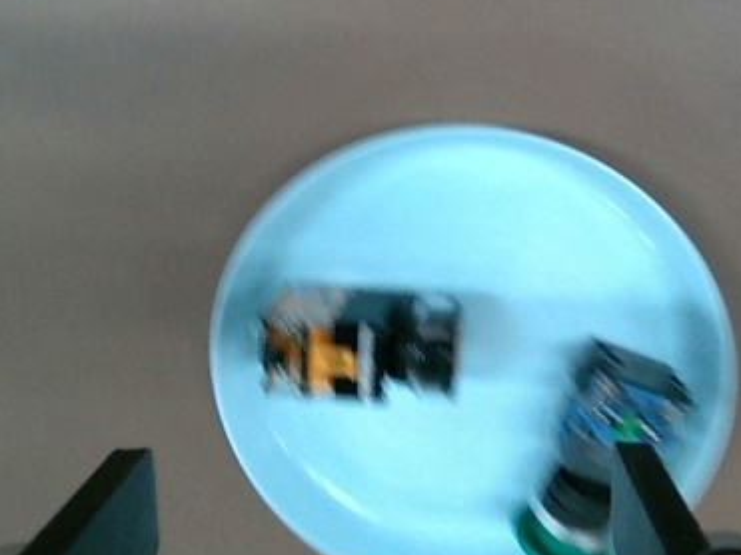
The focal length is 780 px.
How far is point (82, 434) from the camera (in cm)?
31.6
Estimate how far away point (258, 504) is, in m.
0.32
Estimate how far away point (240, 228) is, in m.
0.29
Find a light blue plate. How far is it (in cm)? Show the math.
Location: (406, 488)
Edges: (268, 502), (668, 216)
Size in the image = √((668 - 268)² + (502 - 216)²) = 492 px
True size ≈ 18.4 cm
Distance = focal length × true size / size in the image = 780 × 18.4 / 492 = 29.2 cm
